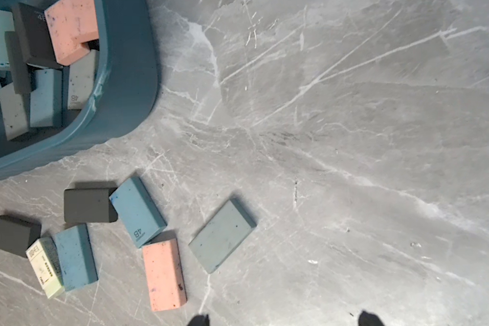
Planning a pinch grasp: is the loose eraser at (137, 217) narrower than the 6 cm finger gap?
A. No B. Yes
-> B
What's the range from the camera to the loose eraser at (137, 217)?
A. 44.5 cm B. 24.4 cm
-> B
